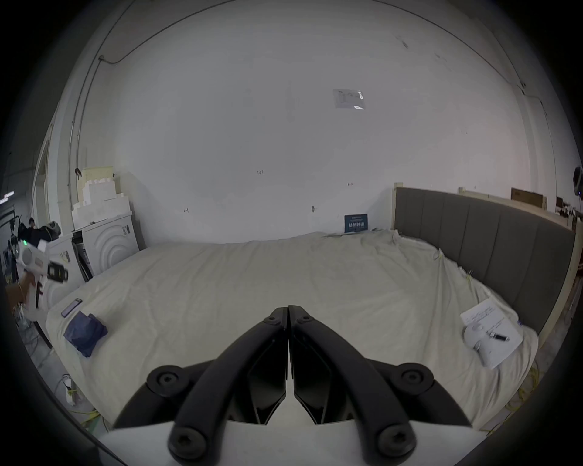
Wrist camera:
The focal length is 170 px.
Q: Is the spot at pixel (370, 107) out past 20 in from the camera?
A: yes
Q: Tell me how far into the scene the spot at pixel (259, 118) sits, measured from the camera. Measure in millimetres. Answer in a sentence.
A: From the lens, the spot at pixel (259, 118) is about 1011 mm away.
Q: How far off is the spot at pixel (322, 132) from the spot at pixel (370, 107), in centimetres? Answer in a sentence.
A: The spot at pixel (370, 107) and the spot at pixel (322, 132) sit about 44.3 cm from each other.
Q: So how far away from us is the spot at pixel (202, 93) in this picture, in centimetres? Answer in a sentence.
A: Looking through the camera, the spot at pixel (202, 93) is about 93.2 cm away.
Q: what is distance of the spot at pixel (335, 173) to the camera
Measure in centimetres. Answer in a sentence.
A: Seen from the camera, the spot at pixel (335, 173) lies at a depth of 110.7 cm.
